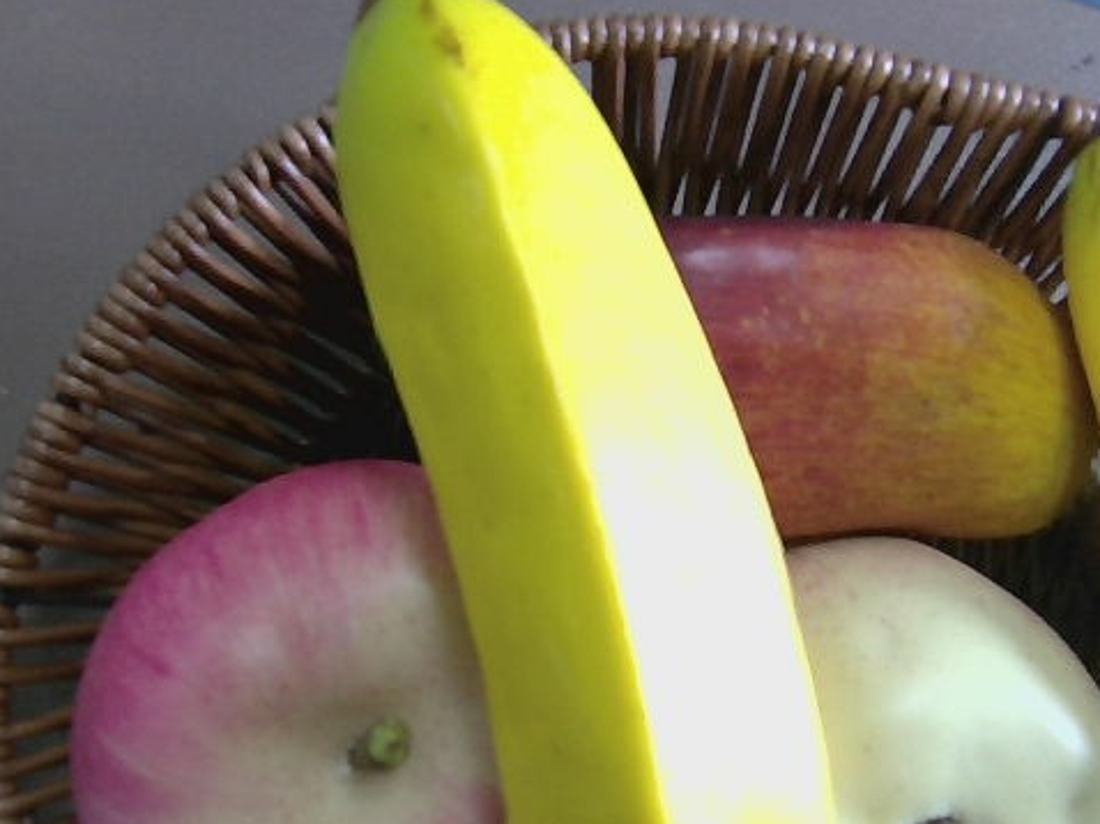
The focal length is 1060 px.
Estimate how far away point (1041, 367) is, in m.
0.166
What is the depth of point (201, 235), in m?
0.173
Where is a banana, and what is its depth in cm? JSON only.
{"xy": [615, 548], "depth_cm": 11.1}
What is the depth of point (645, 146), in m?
0.192
